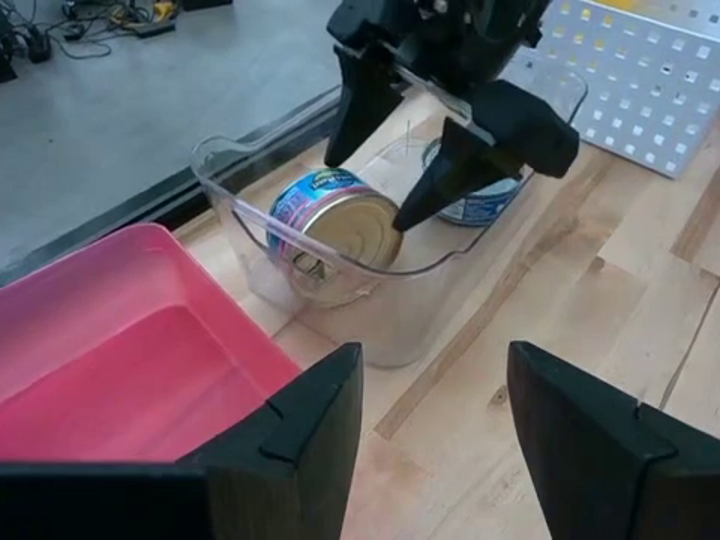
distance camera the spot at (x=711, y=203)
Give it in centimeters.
41.2cm
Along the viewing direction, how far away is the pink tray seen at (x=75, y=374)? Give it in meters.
0.314m
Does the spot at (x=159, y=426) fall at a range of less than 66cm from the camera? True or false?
true
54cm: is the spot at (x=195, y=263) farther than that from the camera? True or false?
false
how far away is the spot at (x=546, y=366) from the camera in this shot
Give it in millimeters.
88mm
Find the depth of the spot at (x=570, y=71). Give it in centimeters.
44.4cm
